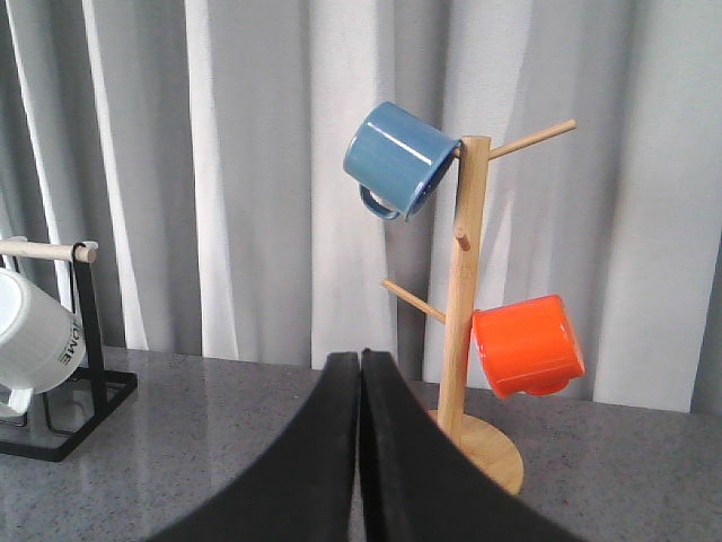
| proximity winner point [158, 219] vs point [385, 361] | point [385, 361] |
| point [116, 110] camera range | 23.4 inches |
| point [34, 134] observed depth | 24.1 inches |
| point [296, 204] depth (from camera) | 24.8 inches |
